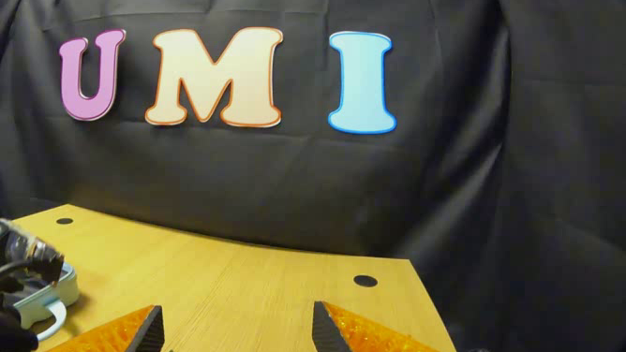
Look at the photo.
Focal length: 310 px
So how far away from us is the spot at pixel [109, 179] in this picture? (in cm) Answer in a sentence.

I'd estimate 51.9 cm.

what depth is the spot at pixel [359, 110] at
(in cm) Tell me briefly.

50.4 cm from the camera.

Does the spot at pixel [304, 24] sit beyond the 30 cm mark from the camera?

yes

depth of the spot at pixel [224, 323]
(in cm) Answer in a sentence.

The depth is 28.7 cm.

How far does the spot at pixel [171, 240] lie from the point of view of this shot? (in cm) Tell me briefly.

Estimated at 45.2 cm.

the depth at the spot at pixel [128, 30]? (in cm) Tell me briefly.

About 45.9 cm.

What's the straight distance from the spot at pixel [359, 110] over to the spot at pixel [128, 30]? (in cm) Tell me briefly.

Around 49.4 cm, point to point.

